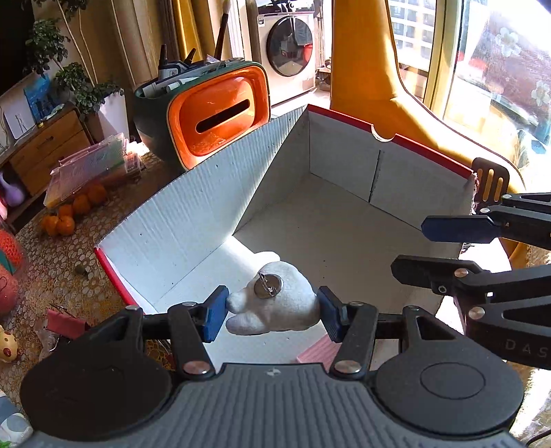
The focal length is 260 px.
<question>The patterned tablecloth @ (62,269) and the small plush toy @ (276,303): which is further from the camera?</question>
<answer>patterned tablecloth</answer>
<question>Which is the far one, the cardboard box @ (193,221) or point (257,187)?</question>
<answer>point (257,187)</answer>
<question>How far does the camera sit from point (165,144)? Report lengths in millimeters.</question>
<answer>317</answer>
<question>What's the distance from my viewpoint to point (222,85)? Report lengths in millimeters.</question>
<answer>314</answer>
